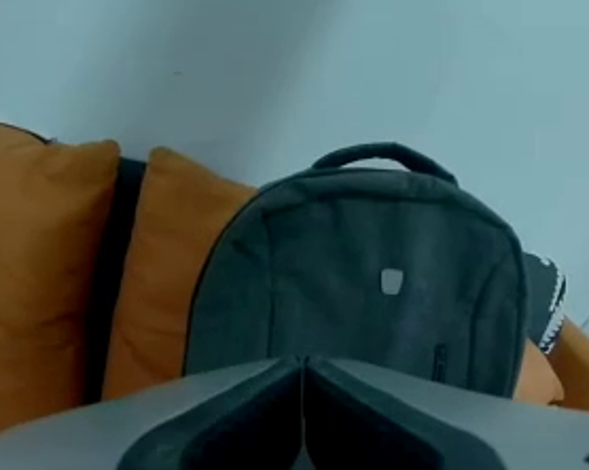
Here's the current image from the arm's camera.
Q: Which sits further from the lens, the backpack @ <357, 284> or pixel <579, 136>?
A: Pixel <579, 136>.
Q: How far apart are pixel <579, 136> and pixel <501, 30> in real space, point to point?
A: 344 mm.
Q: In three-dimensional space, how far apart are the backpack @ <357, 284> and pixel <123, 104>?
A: 373 mm.
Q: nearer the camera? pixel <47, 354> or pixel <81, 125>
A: Pixel <47, 354>.
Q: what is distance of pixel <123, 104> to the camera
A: 379 mm.
